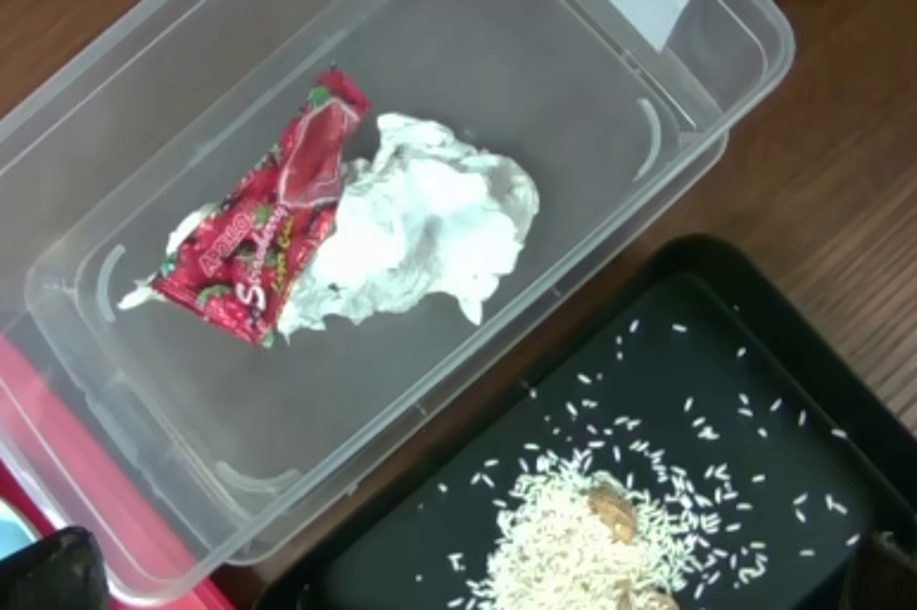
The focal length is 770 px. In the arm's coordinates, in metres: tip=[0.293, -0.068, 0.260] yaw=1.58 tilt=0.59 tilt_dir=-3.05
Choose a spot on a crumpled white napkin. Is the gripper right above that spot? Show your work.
Crumpled white napkin: pixel (421, 229)
Spot straight below the gripper: (507, 453)
Offset right in the image ~ -0.040 m
Offset up in the image ~ 0.102 m
Image right, in the arm's axes = (cos(yaw), sin(yaw)) = (cos(1.58), sin(1.58)) = (-0.009, 1.000)
Image up, in the arm's axes = (-sin(yaw), cos(yaw)) = (-1.000, -0.009)
Move = offset right * image right + offset up * image up = -0.040 * (-0.009, 1.000) + 0.102 * (-1.000, -0.009) = (-0.102, -0.041) m
Goal = tip + move = (0.293, -0.068) + (-0.102, -0.041) = (0.191, -0.109) m
Length of the move = sqrt((-0.102)**2 + (-0.041)**2) = 0.110 m
Lined up (within 0.02 m)? 0.110 >= 0.02, so no
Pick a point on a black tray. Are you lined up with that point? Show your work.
Black tray: pixel (837, 452)
Spot straight below the gripper: (507, 453)
Offset right in the image ~ 0.150 m
Offset up in the image ~ 0.002 m
Image right, in the arm's axes = (cos(yaw), sin(yaw)) = (cos(1.58), sin(1.58)) = (-0.009, 1.000)
Image up, in the arm's axes = (-sin(yaw), cos(yaw)) = (-1.000, -0.009)
Move = offset right * image right + offset up * image up = 0.150 * (-0.009, 1.000) + 0.002 * (-1.000, -0.009) = (-0.003, 0.150) m
Goal = tip + move = (0.293, -0.068) + (-0.003, 0.150) = (0.290, 0.082) m
Length of the move = sqrt((-0.003)**2 + 0.150**2) = 0.150 m
Lined up (within 0.02 m)? 0.150 >= 0.02, so no
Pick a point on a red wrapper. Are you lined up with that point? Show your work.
Red wrapper: pixel (264, 229)
Spot straight below the gripper: (507, 453)
Offset right in the image ~ -0.108 m
Offset up in the image ~ 0.099 m
Image right, in the arm's axes = (cos(yaw), sin(yaw)) = (cos(1.58), sin(1.58)) = (-0.009, 1.000)
Image up, in the arm's axes = (-sin(yaw), cos(yaw)) = (-1.000, -0.009)
Move = offset right * image right + offset up * image up = -0.108 * (-0.009, 1.000) + 0.099 * (-1.000, -0.009) = (-0.098, -0.109) m
Goal = tip + move = (0.293, -0.068) + (-0.098, -0.109) = (0.195, -0.177) m
Length of the move = sqrt((-0.098)**2 + (-0.109)**2) = 0.147 m
Lined up (within 0.02 m)? 0.147 >= 0.02, so no
